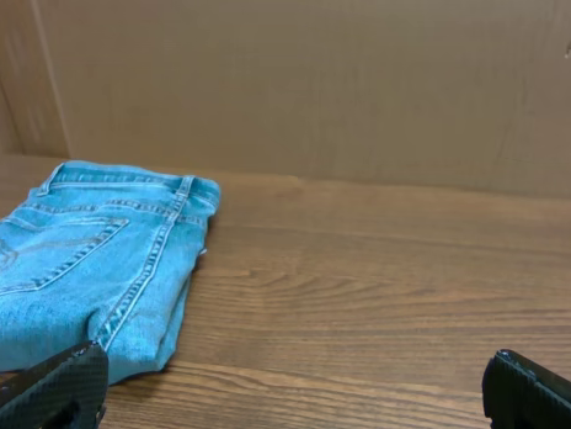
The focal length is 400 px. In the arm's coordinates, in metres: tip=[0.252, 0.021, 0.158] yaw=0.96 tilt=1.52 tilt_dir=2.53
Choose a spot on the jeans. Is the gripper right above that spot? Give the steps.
Jeans: at (53, 277)
Going straight down, the gripper lands: below the image
Gap right in the image ≈ -0.178 m
Gap up in the image ≈ 0.173 m
Image right, in the arm's axes = (cos(yaw), sin(yaw)) = (cos(0.96), sin(0.96)) = (0.574, 0.819)
Image up, in the arm's axes = (-sin(yaw), cos(yaw)) = (-0.819, 0.574)
Move = gap right · image right + gap up · image up = -0.178 · (0.574, 0.819) + 0.173 · (-0.819, 0.574) = (-0.244, -0.046) m
New position = tip + move = (0.252, 0.021) + (-0.244, -0.046) = (0.008, -0.025) m
Distance to move = √((-0.244)² + (-0.046)²) = 0.248 m
Lined up (within 0.02 m)? 0.248 ≥ 0.02, so no
